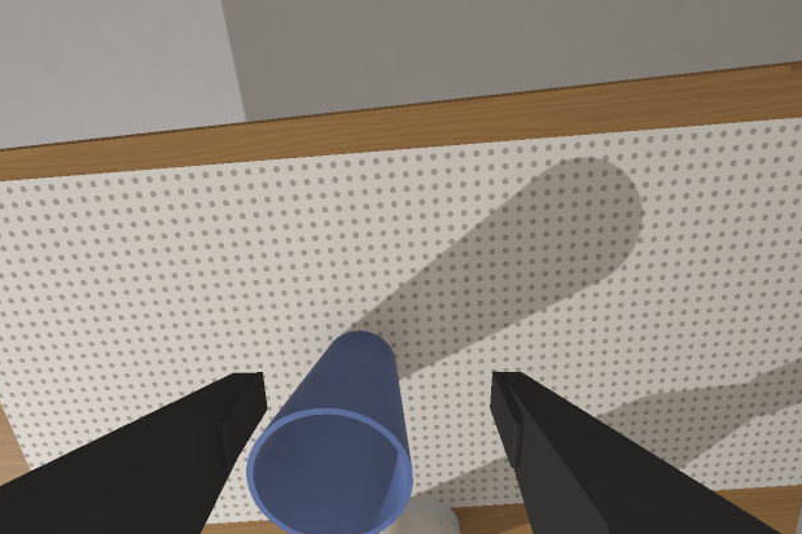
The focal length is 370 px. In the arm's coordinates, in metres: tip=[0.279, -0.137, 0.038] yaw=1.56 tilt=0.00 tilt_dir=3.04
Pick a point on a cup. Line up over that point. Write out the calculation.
Cup: at (337, 454)
Going straight down, the gripper lands at: (393, 283)
Offset right in the image ≈ -0.033 m
Offset up in the image ≈ -0.088 m
Image right, in the arm's axes = (cos(yaw), sin(yaw)) = (cos(1.56), sin(1.56)) = (0.011, 1.000)
Image up, in the arm's axes = (-sin(yaw), cos(yaw)) = (-1.000, 0.011)
Move = offset right * image right + offset up * image up = -0.033 * (0.011, 1.000) + (-0.088) * (-1.000, 0.011) = (0.088, -0.034) m
Target = tip + move = (0.279, -0.137) + (0.088, -0.034) = (0.367, -0.171) m
Length of the move = sqrt(0.088^2 + (-0.034)^2) = 0.094 m
Lined up before moving (within 0.02 m)? 0.094 >= 0.02, so no
